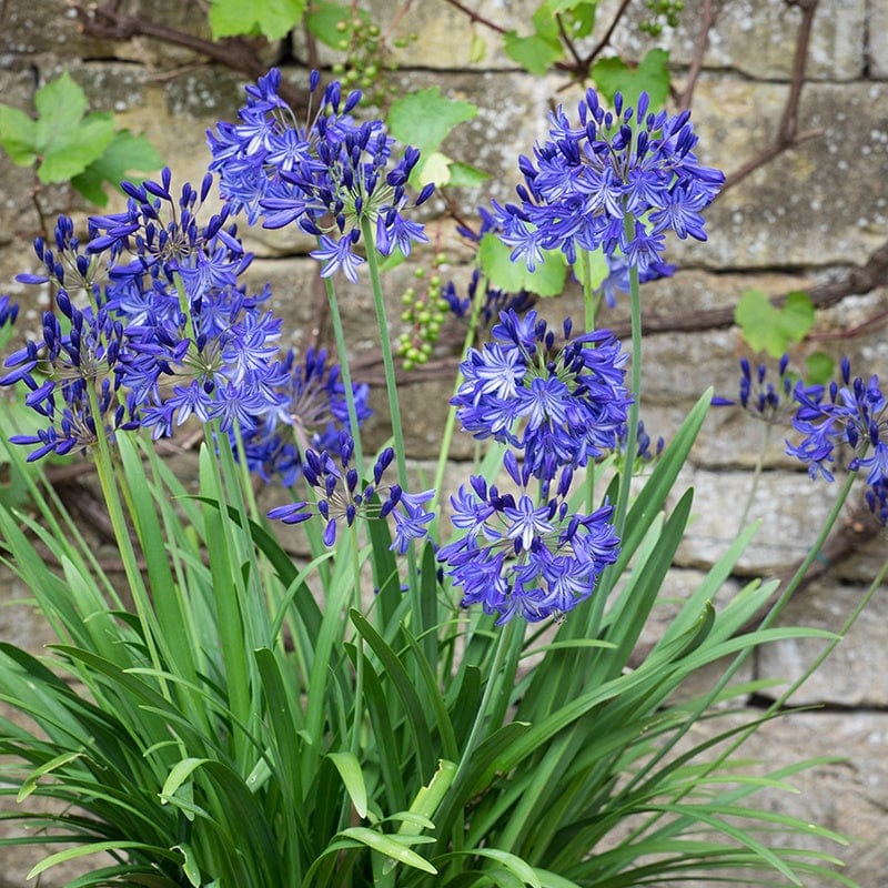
Operator: What's the distance from my viewpoint to the green vine leaf at (429, 130)?
A) 2.75 m B) 1.79 m C) 0.76 m D) 1.17 m
Robot: B
Operator: What's the camera-distance offset of the green berry cluster at (422, 315) beyond the blue agapanthus flower at (609, 185)?
A) 0.55 m B) 0.29 m C) 1.06 m D) 2.04 m
Robot: A
Operator: Between the tall green stem at (391, 392) and the green vine leaf at (429, 130), what's the distance?
A) 0.91 m B) 0.44 m
Robot: B
Operator: What distance separates the tall green stem at (391, 392) from the camera?
A) 0.25 m B) 0.44 m C) 1.45 m D) 0.80 m
Robot: C
Operator: Can you tell how far the surface at (613, 403) is from the camera?
A) 1.38 m B) 0.68 m
Robot: A
